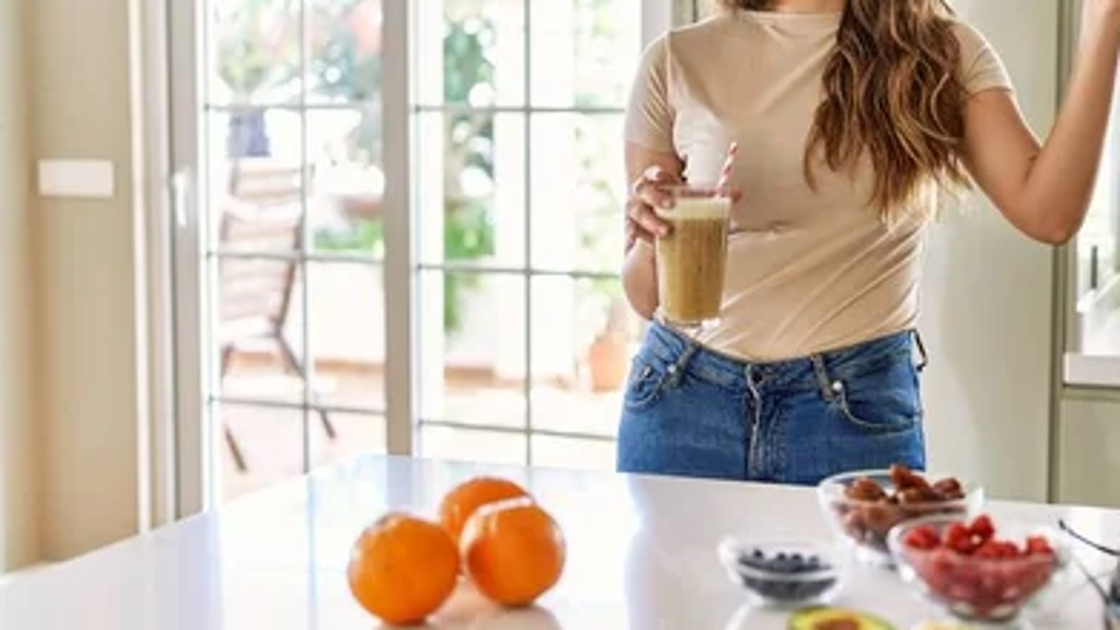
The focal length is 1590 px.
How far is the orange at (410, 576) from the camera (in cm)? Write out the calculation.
Endpoints: (403, 512), (403, 627)
True span: about 8.4 cm
Span in pixels = 627 - 512 = 115 px
Distance from the camera = focal length * true span / span in pixels = 1590 * 8.4 / 115 = 116.1 cm
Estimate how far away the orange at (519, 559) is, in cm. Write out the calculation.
Endpoints: (513, 498), (513, 608)
True span: about 8.3 cm
Span in pixels = 608 - 498 = 110 px
Distance from the camera = focal length * true span / span in pixels = 1590 * 8.3 / 110 = 120.0 cm
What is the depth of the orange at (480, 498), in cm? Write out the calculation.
Endpoints: (441, 526), (515, 481)
True span: about 7.2 cm
Span in pixels = sqrt((515 - 441)^2 + (526 - 481)^2) = 87 px
Distance from the camera = focal length * true span / span in pixels = 1590 * 7.2 / 87 = 131.6 cm
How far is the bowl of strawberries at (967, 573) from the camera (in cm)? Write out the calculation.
Endpoints: (891, 536), (1046, 588)
True span: about 11.7 cm
Span in pixels = sqrt((1046 - 891)^2 + (588 - 536)^2) = 163 px
Distance from the camera = focal length * true span / span in pixels = 1590 * 11.7 / 163 = 114.1 cm
